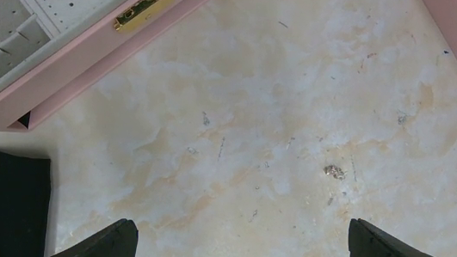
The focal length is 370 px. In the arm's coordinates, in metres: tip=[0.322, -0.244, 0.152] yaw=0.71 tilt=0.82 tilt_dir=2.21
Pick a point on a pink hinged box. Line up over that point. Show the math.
Pink hinged box: at (3, 41)
Going straight down, the gripper lands at: (226, 198)
Offset right in the picture ~ -0.118 m
Offset up in the picture ~ 0.088 m
Picture right, in the arm's axes = (cos(yaw), sin(yaw)) = (cos(0.71), sin(0.71)) = (0.758, 0.652)
Picture up, in the arm's axes = (-sin(yaw), cos(yaw)) = (-0.652, 0.758)
Move = offset right * picture right + offset up * picture up = -0.118 * (0.758, 0.652) + 0.088 * (-0.652, 0.758) = (-0.147, -0.010) m
New position = tip + move = (0.322, -0.244) + (-0.147, -0.010) = (0.175, -0.254) m
Length of the move = sqrt((-0.147)**2 + (-0.010)**2) = 0.147 m
Lined up before moving (within 0.02 m)? 0.147 >= 0.02, so no
